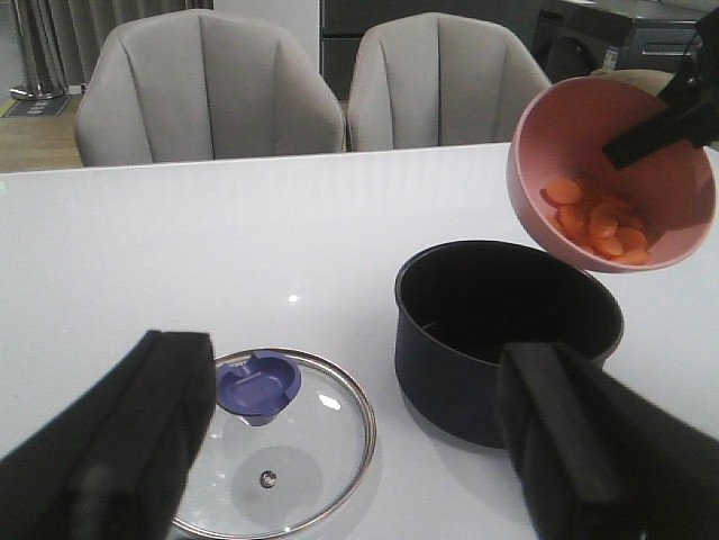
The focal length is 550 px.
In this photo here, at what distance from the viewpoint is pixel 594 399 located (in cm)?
8.6

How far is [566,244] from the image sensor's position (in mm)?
337

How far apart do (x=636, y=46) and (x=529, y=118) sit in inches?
69.21

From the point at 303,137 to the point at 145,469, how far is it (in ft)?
3.443

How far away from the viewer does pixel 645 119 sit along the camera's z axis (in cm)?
38.3

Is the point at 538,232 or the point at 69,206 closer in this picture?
the point at 538,232

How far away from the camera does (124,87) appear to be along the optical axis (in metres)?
0.994

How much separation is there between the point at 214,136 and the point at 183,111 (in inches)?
2.96

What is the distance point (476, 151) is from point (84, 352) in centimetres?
69.3

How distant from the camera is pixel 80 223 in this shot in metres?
0.686

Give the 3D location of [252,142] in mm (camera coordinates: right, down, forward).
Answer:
(-218, -212, 1119)

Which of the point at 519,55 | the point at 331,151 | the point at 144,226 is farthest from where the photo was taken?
the point at 519,55

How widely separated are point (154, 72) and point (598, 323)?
35.61 inches

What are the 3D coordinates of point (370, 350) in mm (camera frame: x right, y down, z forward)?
(9, 94, 505)

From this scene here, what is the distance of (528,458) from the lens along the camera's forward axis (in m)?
0.093

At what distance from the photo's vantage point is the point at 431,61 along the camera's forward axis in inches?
47.40

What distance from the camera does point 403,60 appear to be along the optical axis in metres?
1.170

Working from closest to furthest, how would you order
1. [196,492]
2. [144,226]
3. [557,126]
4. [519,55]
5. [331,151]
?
[196,492] → [557,126] → [144,226] → [331,151] → [519,55]

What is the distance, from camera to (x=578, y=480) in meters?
0.076

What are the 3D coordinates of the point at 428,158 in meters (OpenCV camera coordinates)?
(0.114, -0.149, 0.924)

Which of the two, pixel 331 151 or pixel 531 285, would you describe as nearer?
pixel 531 285

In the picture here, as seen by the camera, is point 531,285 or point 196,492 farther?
point 531,285

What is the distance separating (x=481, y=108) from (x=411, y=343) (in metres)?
0.923
